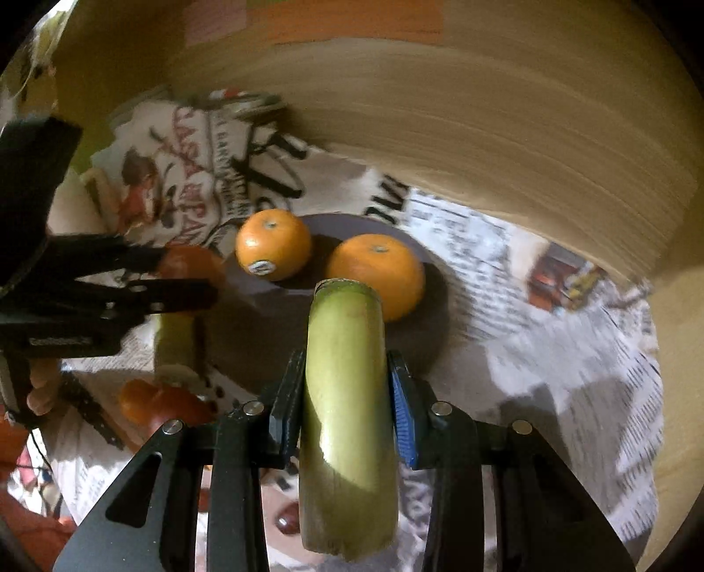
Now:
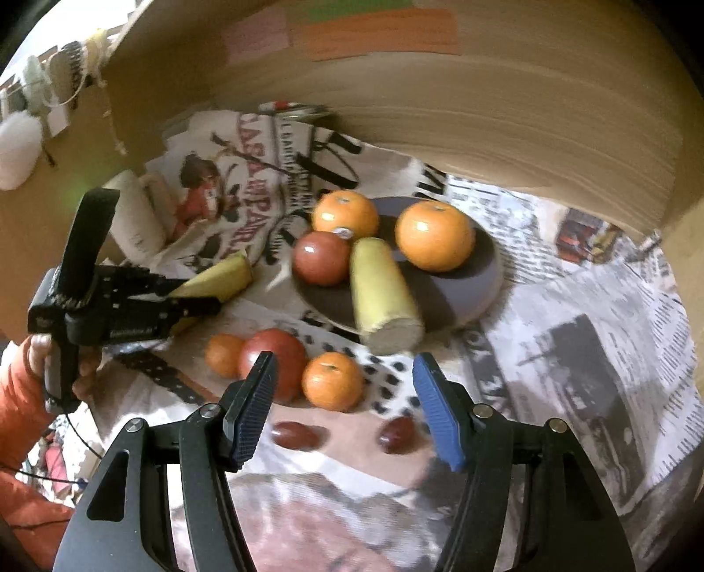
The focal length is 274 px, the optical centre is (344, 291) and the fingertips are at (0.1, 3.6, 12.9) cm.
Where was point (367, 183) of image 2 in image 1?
[313, 193]
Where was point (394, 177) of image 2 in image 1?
[345, 188]
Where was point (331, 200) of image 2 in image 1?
[256, 224]
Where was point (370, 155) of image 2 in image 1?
[318, 161]
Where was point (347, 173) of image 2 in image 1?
[289, 181]
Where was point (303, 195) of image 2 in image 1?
[239, 203]
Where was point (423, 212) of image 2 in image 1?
[361, 252]
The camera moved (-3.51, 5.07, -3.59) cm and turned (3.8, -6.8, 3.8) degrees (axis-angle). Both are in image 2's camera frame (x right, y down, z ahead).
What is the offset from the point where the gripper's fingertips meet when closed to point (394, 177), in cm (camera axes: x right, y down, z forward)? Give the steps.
Match in image 1: (345, 188)
Lens distortion: too large to triangulate
Estimated depth ≈ 31.8 cm
Right of the camera ≈ 6.3 cm
Down from the camera ≈ -14.3 cm
Offset = (right, down, depth) − fingertips = (6.3, -14.3, 31.8) − (0.1, 3.6, 12.9) = (6.2, -17.9, 18.9) cm
Is that point where the fingertips would close? no
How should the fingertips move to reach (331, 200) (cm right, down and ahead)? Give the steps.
Match in image 1: (256, 224)
Lens distortion: small
With the camera's turn undone = (256, 224) rotated by (-3.8, 6.8, -3.8) degrees = (288, 249)
Disparity in y = 249 − 200 = 49 px
Pixels from centre = 249 − 291 = -42 px
Depth = (focal length × move down − pixels from centre × move ahead) ÷ disparity = (274 × 5.07 − (-42) × (-3.59)) ÷ 49 = (1389.18 − 150.78) ÷ 49 = 1238.4 ÷ 49 = 25.3 cm
Right of the camera ≈ -1.3 cm
Down from the camera ≈ -8.8 cm
Offset = (right, down, depth) − fingertips = (-1.3, -8.8, 25.3) − (0.1, 3.6, 12.9) = (-1.4, -12.4, 12.4) cm
Is that point where the fingertips would close? no
